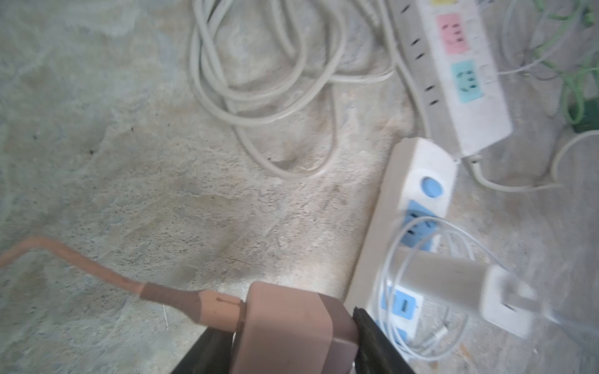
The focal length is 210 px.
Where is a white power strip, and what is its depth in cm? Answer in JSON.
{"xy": [444, 42], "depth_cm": 18.6}
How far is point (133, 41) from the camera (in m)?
0.137
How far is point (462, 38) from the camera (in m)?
0.194
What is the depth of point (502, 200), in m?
0.253
